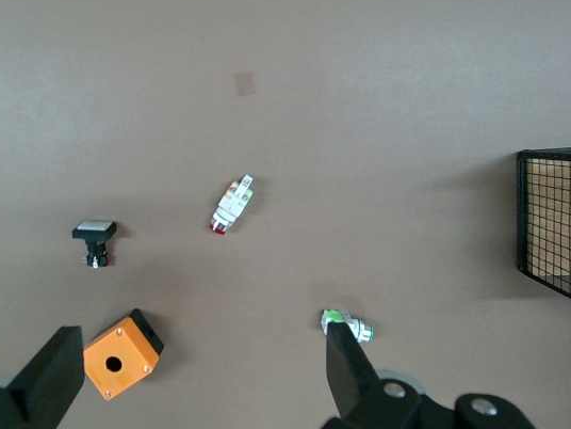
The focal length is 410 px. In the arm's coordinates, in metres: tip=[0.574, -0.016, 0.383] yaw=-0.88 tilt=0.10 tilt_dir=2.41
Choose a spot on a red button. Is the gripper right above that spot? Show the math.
Red button: pixel (232, 205)
Spot straight below the gripper: (254, 193)
Error right in the picture ≈ -0.027 m
Error up in the picture ≈ -0.012 m
Picture right, in the arm's axes = (cos(yaw), sin(yaw)) = (cos(-0.88), sin(-0.88)) = (0.637, -0.771)
Picture up, in the arm's axes = (-sin(yaw), cos(yaw)) = (0.771, 0.637)
Move = error right · picture right + error up · picture up = -0.027 · (0.637, -0.771) + (-0.012) · (0.771, 0.637) = (-0.026, 0.013) m
New position = tip + move = (0.574, -0.016) + (-0.026, 0.013) = (0.548, -0.003) m
Length of the move = √((-0.026)² + 0.013²) = 0.029 m
Lined up (within 0.02 m)? 0.029 ≥ 0.02, so no
